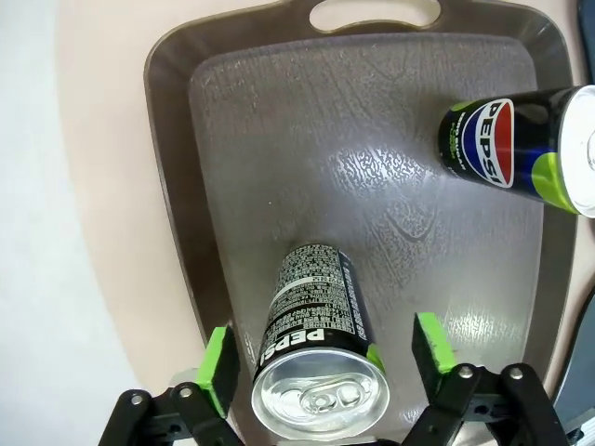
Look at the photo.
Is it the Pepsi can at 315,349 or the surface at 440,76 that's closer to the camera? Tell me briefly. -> The Pepsi can at 315,349 is closest.
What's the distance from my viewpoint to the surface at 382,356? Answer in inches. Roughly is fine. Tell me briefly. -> Estimated at 10 inches.
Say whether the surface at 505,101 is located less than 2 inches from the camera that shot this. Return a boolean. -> False
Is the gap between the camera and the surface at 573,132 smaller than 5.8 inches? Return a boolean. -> True
